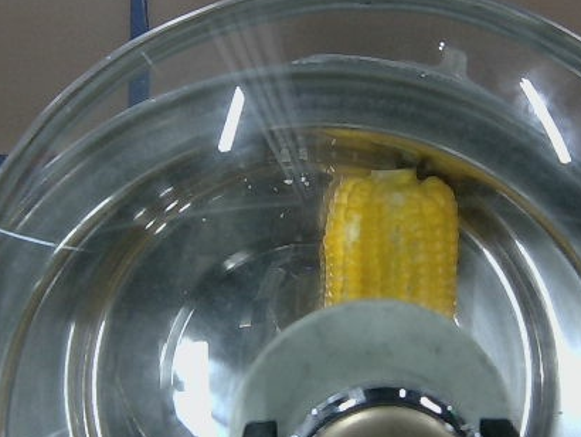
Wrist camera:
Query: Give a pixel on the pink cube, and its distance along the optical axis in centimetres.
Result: not in view
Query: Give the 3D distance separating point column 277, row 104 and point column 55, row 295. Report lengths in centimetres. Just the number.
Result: 9.8
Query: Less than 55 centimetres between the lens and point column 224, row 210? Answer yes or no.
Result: yes
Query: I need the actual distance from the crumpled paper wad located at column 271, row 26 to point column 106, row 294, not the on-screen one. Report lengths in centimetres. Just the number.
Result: crumpled paper wad not found
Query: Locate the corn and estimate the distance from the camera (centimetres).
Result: column 388, row 241, 22.9 centimetres
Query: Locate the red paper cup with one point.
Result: no red paper cup in this image
